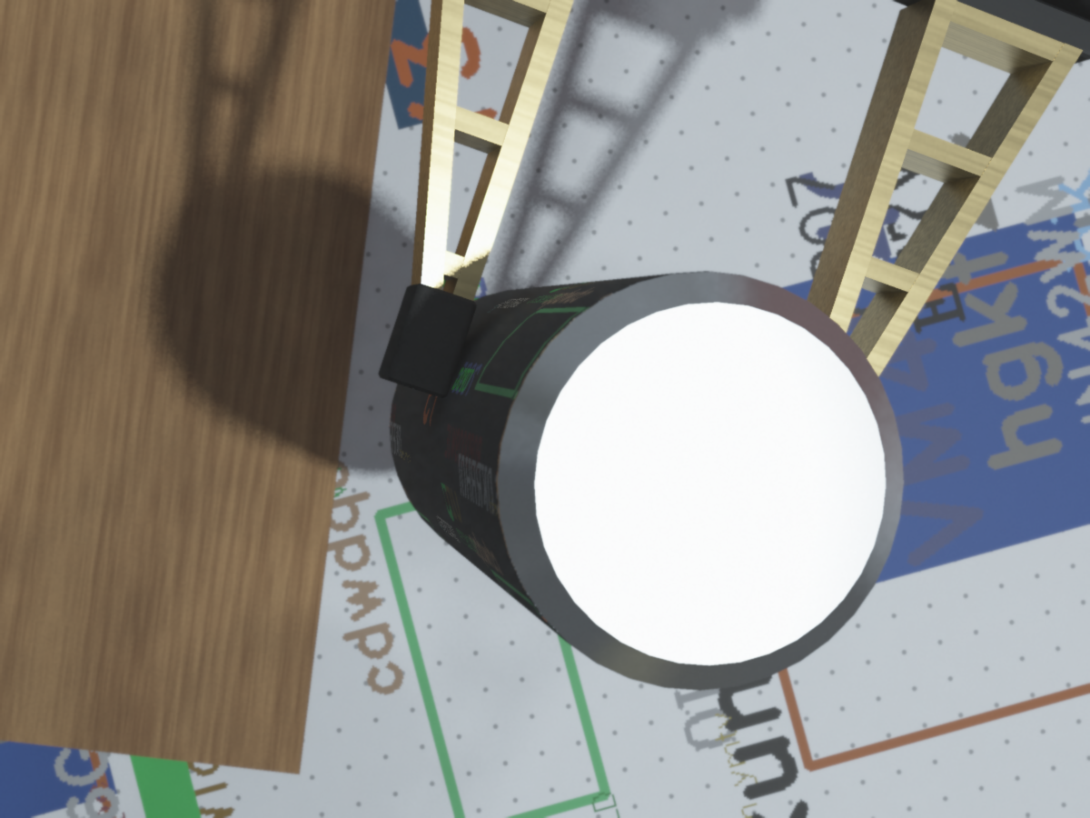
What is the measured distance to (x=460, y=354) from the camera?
29.1 cm

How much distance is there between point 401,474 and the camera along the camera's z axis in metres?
0.351

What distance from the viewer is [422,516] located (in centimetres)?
35.1

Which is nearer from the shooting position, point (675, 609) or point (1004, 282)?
point (675, 609)

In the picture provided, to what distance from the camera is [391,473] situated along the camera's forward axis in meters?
0.498

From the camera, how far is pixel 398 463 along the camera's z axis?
351 mm

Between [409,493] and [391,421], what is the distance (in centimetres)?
1.6

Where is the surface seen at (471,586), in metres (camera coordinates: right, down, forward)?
(-0.019, 0.046, 0.497)

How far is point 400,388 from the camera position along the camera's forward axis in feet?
1.155

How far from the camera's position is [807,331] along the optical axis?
9.39 inches

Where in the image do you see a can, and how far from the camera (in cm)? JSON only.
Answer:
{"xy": [662, 470], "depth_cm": 23.6}

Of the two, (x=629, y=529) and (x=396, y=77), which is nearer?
(x=629, y=529)

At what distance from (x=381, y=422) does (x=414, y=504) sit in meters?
0.150

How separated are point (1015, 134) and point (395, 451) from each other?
0.124m

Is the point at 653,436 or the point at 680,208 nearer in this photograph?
the point at 653,436

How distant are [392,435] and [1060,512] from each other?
222 millimetres

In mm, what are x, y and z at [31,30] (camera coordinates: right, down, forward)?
(-135, -99, 502)

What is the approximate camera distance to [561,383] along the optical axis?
0.765 feet
